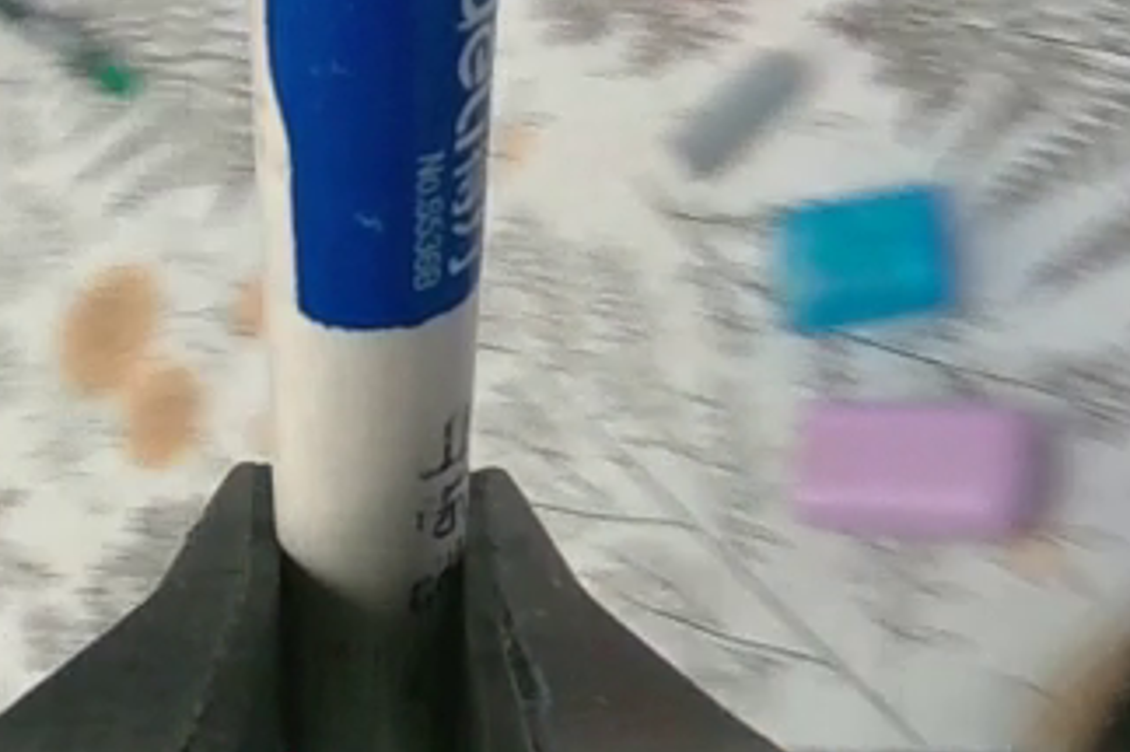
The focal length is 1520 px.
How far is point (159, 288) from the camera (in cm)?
42.6
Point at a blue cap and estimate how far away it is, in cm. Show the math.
Position in the image: (865, 246)
Edge pixels: (778, 273), (951, 245)
Apparent size = √((951 − 778)² + (273 − 245)²) = 175 px
True size ≈ 3.2 cm
Distance from the camera = focal length × true size ÷ apparent size = 1520 × 3.2 ÷ 175 = 27.8 cm
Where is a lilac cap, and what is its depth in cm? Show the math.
Position in the image: (918, 470)
Edge pixels: (799, 472), (1047, 472)
Apparent size = 1047 − 799 = 248 px
True size ≈ 4.1 cm
Distance from the camera = focal length × true size ÷ apparent size = 1520 × 4.1 ÷ 248 = 25.1 cm
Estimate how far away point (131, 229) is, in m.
0.444
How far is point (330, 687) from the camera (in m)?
0.122
